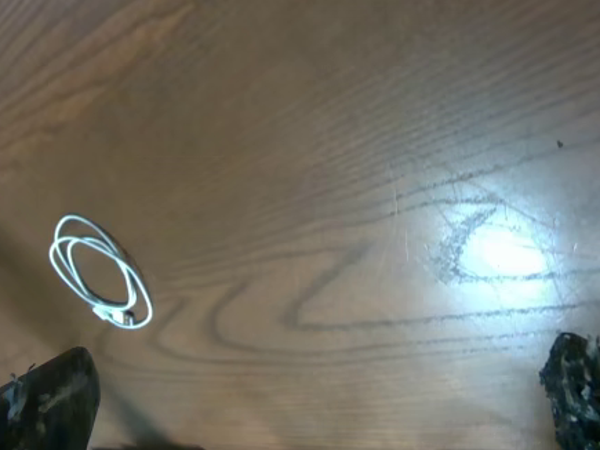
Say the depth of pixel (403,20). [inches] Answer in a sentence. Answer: The estimated depth of pixel (403,20) from the camera is 8.6 inches.
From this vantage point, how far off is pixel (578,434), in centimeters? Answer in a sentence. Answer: Seen from the camera, pixel (578,434) lies at a depth of 8.4 centimeters.
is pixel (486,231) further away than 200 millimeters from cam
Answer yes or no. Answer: Yes.
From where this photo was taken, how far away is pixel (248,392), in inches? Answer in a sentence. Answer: Looking through the camera, pixel (248,392) is about 17.1 inches away.
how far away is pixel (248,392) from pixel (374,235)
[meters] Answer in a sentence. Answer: Between pixel (374,235) and pixel (248,392), the distance is 0.236 meters.
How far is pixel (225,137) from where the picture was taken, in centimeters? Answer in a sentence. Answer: Along the camera's viewing axis, pixel (225,137) is 30.3 centimeters out.
